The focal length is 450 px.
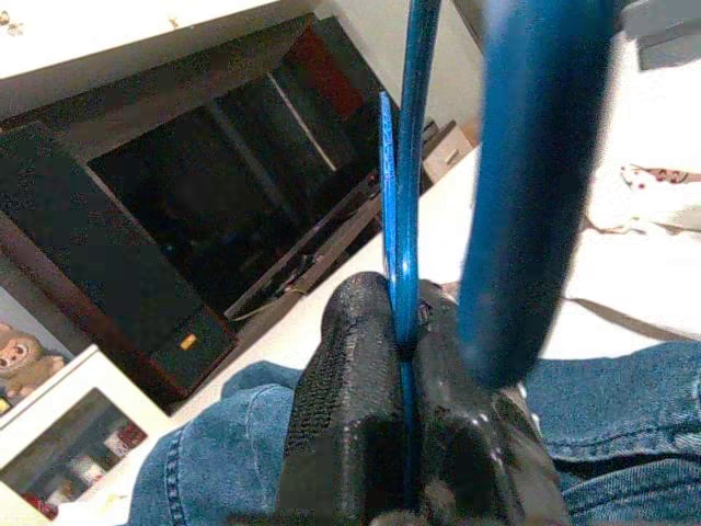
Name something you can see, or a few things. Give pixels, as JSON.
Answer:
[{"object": "blue hanger", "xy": [408, 164]}]

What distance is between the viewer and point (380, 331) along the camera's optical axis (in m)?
0.07

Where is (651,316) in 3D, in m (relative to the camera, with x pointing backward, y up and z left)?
(-0.218, -0.026, -0.148)

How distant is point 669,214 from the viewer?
0.797ft

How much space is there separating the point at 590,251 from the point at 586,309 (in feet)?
0.15

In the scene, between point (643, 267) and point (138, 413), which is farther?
point (138, 413)

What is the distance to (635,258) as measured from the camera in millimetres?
250

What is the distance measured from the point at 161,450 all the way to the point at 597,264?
0.992 feet

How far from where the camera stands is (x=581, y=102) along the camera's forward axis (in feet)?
0.15

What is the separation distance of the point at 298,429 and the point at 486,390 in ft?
0.09

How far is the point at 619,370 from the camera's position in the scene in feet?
0.65

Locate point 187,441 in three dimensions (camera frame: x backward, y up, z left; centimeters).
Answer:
(-27.3, -11.0, 10.2)

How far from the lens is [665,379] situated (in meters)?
0.17

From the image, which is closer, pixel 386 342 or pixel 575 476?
pixel 386 342

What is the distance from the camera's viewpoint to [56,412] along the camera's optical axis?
101.8 cm

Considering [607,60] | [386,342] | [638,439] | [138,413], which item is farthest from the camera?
[138,413]

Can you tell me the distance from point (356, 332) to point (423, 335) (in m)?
0.01

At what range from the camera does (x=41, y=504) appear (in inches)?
38.22
